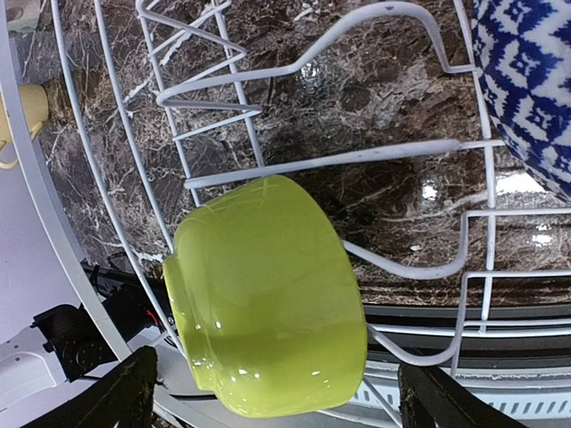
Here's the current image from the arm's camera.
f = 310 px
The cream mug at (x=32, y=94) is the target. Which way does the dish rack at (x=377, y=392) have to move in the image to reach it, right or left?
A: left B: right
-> A
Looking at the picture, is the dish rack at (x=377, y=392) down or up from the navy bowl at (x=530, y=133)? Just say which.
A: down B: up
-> A
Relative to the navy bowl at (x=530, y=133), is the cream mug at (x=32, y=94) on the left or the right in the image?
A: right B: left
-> B
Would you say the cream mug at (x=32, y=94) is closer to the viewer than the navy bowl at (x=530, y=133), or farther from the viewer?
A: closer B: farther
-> B
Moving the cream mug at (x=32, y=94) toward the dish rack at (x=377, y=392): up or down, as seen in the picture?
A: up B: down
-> B
